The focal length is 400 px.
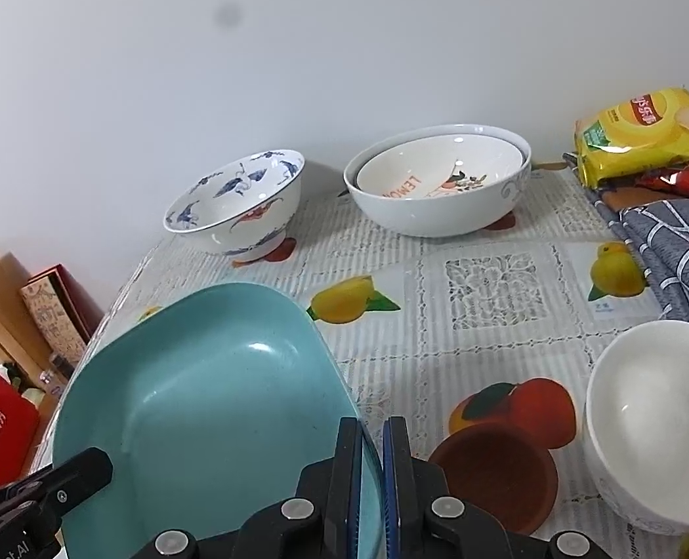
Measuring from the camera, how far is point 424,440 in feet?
0.78

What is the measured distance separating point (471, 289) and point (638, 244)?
6.13 inches

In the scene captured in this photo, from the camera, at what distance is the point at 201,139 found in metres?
0.52

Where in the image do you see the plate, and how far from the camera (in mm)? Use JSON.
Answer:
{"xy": [207, 405], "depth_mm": 166}

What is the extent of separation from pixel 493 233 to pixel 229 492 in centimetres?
33.7

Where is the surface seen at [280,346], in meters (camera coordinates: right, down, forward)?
(-0.027, 0.028, 0.167)

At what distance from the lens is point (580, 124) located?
1.307 feet

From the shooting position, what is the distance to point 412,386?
0.27m

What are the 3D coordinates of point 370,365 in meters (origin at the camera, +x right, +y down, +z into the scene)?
(0.019, 0.064, 0.295)

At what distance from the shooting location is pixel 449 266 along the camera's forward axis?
1.129ft

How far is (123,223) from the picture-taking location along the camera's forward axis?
2.026 ft

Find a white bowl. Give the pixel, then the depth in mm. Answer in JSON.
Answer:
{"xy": [682, 424], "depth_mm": 175}

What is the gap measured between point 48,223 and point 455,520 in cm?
83.9

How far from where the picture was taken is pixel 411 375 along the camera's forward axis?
277 mm

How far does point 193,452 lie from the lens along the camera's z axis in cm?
15.5

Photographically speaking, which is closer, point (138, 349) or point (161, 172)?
point (138, 349)

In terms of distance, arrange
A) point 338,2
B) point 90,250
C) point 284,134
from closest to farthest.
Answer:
point 338,2, point 284,134, point 90,250

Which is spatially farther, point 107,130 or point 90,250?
point 90,250

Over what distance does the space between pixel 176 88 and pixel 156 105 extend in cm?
4.0
